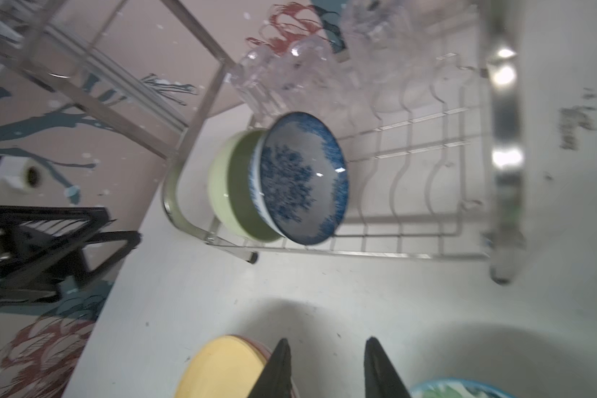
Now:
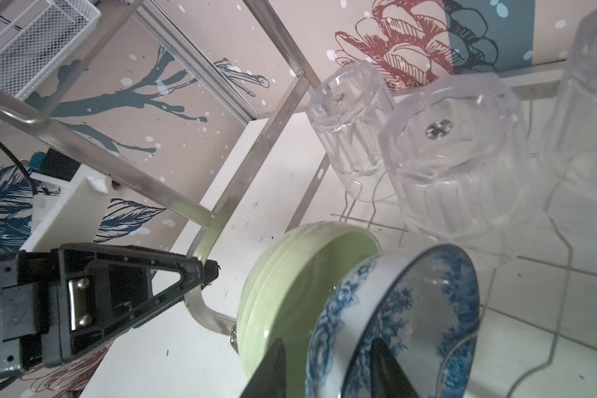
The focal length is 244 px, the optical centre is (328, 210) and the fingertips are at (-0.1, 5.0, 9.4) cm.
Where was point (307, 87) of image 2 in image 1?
[227, 69]
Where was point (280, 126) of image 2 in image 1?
[207, 107]
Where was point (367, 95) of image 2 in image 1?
[264, 61]
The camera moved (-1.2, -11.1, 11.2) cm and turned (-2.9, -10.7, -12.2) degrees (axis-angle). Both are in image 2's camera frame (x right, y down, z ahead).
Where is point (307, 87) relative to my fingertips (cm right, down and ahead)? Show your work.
Match in image 1: (227, 69)
Lens distortion: small, but non-square pixels can throw off triangulation
Depth by eye ≈ 24.0 cm
Right of the camera ≈ -2.0 cm
Down from the camera ≈ -11.4 cm
From the fingertips = (right, down, depth) − fingertips = (-2.0, -11.4, 24.0) − (-0.1, 5.0, 9.4) = (-1.9, -16.4, 14.6) cm
Between the fingers? no
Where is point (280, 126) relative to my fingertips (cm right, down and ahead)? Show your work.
Match in image 1: (207, 107)
Lens distortion: small, but non-square pixels can throw off triangulation
Depth by eye ≈ 22.1 cm
Right of the camera ≈ -4.3 cm
Down from the camera ≈ -7.2 cm
From the fingertips = (right, down, depth) − fingertips = (-4.3, -7.2, 22.1) − (-0.1, 5.0, 9.4) = (-4.2, -12.2, 12.7) cm
Between the fingers? no
